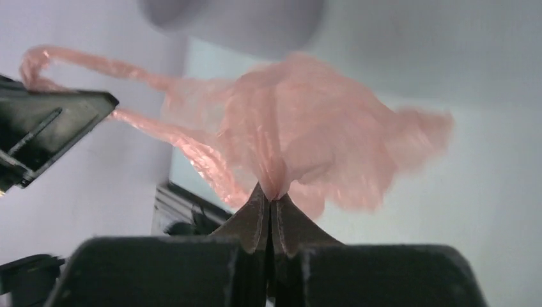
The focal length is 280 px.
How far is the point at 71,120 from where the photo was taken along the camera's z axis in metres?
0.21

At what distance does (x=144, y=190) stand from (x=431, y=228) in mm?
789

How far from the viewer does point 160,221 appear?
0.91 m

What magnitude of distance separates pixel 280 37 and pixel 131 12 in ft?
1.61

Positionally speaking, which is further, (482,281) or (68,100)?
(482,281)

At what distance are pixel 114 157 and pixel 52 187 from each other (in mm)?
158

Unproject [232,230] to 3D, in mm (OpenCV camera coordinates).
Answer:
(-12, 23, 81)

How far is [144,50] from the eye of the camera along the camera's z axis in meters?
0.78

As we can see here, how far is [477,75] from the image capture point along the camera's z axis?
1.363 ft

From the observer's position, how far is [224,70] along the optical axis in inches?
30.44

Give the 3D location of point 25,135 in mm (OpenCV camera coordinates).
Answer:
(-189, -14, 208)

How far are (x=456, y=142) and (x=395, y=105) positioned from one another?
11.4cm

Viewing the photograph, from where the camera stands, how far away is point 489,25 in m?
0.41

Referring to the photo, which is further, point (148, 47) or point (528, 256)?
point (148, 47)

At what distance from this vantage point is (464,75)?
42.5cm

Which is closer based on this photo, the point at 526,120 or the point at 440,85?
the point at 526,120
